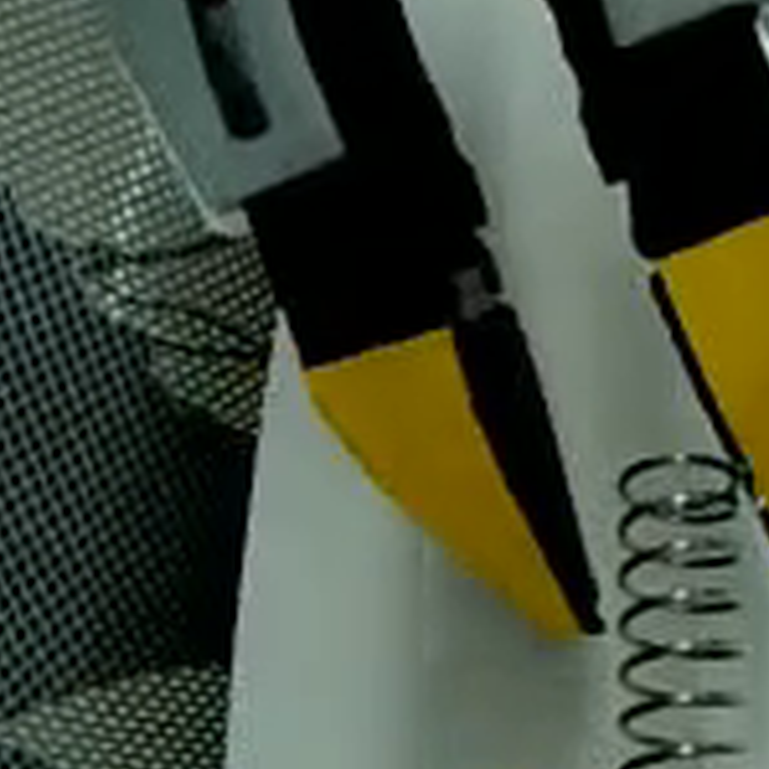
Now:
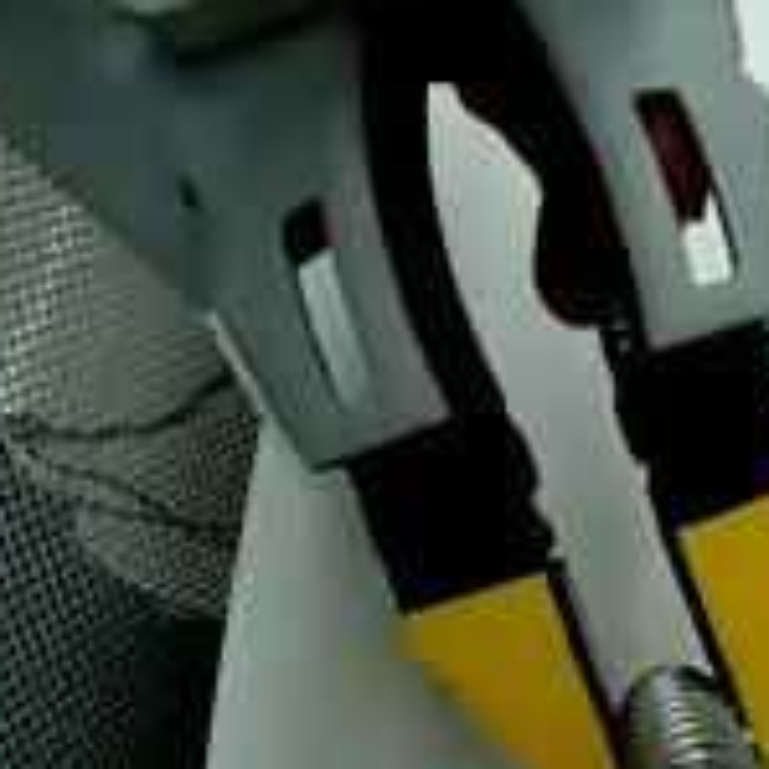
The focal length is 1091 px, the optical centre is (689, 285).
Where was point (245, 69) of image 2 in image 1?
moved
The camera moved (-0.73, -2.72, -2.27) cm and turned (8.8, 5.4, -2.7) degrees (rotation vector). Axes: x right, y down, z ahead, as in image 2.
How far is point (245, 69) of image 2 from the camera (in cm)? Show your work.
Same point in image 1: it moved, so can't triangulate
Estimated depth: about 13.6 cm
